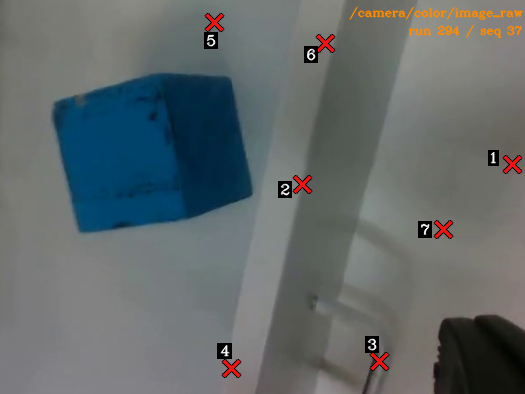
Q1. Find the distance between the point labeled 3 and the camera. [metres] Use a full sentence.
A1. The depth of the point labeled 3 is 0.209 meters.

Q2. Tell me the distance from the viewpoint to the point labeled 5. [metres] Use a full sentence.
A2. From the viewpoint of this photo, the point labeled 5 is 0.236 meters away.

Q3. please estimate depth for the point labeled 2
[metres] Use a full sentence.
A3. The range from the camera to the point labeled 2 is 0.156 meters.

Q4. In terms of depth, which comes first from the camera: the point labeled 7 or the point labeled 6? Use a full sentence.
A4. Between the point labeled 6 and the point labeled 7, the nearer to the camera turns out to be the point labeled 6.

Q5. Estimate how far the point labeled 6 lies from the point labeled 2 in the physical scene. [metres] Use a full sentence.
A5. In the real scene, the point labeled 2 and the point labeled 6 are separated by 0.039 meters, point to point.

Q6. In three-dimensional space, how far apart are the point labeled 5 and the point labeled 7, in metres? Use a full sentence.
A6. From the point labeled 5 to the point labeled 7 it is 0.130 meters.

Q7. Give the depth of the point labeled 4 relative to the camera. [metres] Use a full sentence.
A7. Measured from the camera, the point labeled 4 is 0.171 meters away.

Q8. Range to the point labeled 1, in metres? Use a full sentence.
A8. The photo places the point labeled 1 at a depth of 0.178 meters.

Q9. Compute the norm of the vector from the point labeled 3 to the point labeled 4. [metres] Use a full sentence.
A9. From the point labeled 3 to the point labeled 4 it is 0.068 meters.

